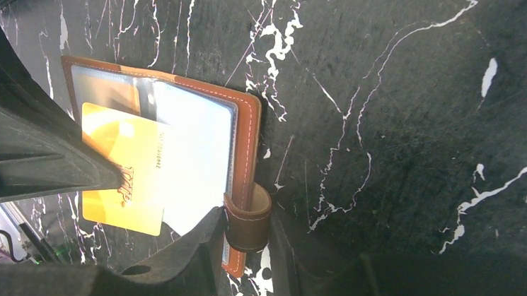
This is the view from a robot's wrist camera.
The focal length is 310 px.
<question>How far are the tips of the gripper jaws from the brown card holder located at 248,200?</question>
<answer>It's 1.0 centimeters.</answer>
